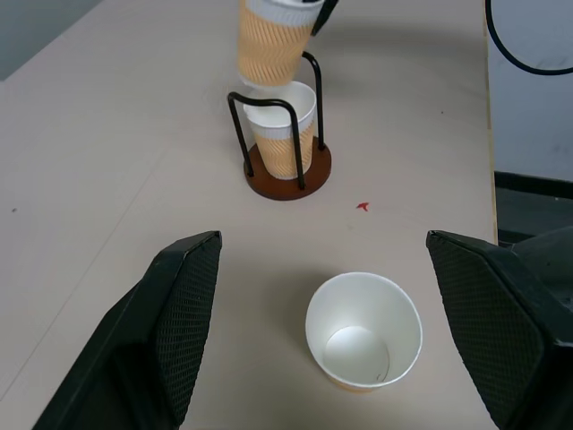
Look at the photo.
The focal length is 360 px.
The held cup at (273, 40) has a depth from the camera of 278 mm.
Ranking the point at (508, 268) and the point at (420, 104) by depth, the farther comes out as the point at (420, 104).
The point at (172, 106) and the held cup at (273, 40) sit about 273 mm from each other.
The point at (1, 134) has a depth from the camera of 511 mm.
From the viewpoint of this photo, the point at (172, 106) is 503 mm away.
